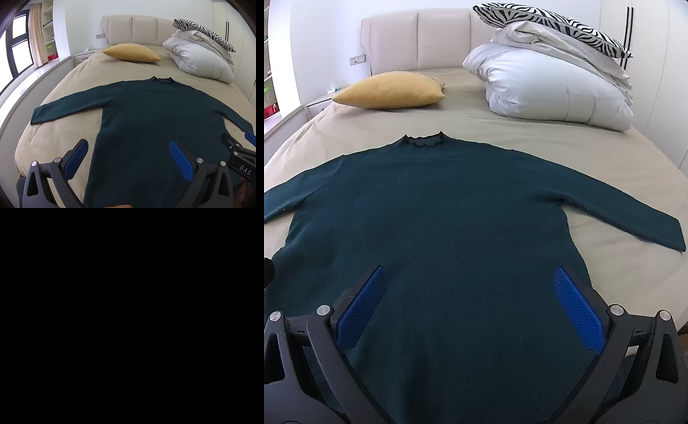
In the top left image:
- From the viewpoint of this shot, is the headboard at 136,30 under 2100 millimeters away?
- yes
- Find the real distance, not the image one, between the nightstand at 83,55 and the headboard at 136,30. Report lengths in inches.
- It comes to 42 inches.
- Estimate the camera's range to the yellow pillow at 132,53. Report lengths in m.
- Its depth is about 0.60 meters.
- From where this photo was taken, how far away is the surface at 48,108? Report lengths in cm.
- The surface at 48,108 sits about 30 centimeters away.
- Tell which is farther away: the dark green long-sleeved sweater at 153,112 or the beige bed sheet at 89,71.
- It would be the beige bed sheet.
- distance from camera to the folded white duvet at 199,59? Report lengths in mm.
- 446 millimeters or so.
